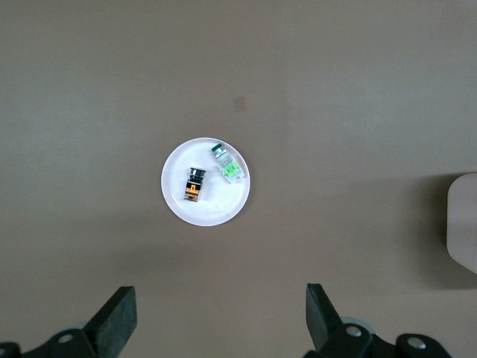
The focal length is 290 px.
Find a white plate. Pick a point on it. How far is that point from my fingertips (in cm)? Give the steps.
Where the fingertips would meet: at (222, 291), depth ≈ 16.4 cm
White plate: at (222, 199), depth ≈ 61.9 cm
Ahead = object depth - fingertip depth = 61.9 - 16.4 = 45.5 cm
Right of the fingertips ≈ -2.9 cm
Down from the fingertips ≈ -2.5 cm
Total distance = √(ahead² + right² + down²) = √(45.5² + (-2.9)² + (-2.5)²) = 45.7 cm
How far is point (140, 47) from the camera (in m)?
0.59
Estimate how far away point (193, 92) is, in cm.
59.8
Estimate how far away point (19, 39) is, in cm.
59.0
